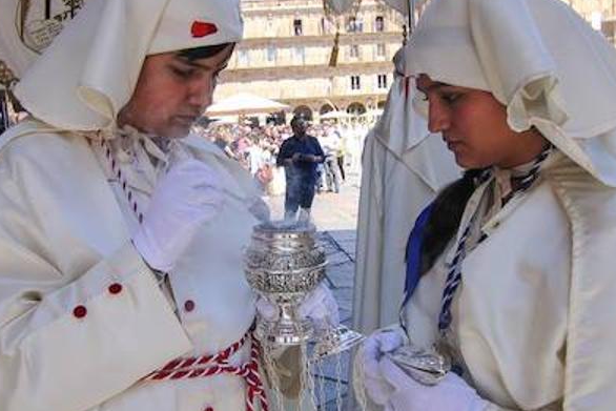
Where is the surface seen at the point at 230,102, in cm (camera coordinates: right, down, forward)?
(-287, -382, 3148)

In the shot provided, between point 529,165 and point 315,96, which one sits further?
point 315,96

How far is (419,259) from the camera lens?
80.2 inches

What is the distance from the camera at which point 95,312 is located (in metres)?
1.63

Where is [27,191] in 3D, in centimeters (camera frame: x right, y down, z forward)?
(-58, -3, 175)

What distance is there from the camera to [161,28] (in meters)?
1.80

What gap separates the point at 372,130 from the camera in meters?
3.84

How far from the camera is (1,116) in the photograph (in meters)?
8.33

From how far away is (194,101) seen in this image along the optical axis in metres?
1.93

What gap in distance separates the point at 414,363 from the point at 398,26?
3.03 meters

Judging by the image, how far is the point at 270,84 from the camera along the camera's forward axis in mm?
76144

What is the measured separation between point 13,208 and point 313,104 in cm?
7585

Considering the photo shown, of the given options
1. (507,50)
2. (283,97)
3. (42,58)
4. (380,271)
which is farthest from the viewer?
(283,97)

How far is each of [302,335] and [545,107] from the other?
2.13 feet

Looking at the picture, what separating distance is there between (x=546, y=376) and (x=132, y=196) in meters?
0.96

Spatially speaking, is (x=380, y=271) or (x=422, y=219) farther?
(x=380, y=271)

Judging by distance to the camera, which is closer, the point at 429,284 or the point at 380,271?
the point at 429,284

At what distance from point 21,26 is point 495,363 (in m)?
4.84

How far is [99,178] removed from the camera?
6.04 feet

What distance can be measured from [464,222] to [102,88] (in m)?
0.88

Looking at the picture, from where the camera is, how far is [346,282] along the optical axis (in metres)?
8.93

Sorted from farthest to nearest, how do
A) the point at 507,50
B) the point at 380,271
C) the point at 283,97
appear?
the point at 283,97 > the point at 380,271 > the point at 507,50

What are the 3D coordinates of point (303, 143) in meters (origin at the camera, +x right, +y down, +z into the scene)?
(-0.08, -0.97, 13.24)
